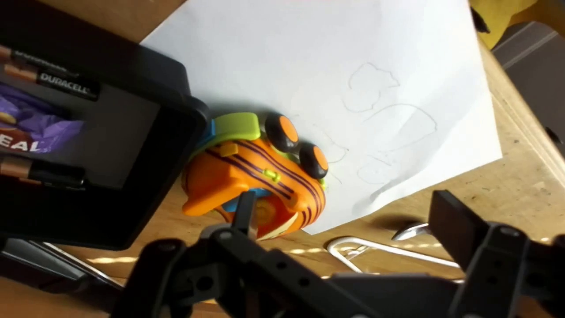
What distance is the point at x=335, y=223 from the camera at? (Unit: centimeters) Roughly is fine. ~37 cm
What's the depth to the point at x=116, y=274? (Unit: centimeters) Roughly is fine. ~42 cm
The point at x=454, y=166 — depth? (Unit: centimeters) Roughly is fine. ~31 cm
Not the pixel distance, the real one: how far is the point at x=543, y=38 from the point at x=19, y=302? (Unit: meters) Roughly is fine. ~1.44 m
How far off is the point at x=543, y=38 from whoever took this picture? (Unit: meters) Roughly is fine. ~1.05 m
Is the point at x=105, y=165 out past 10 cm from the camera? yes
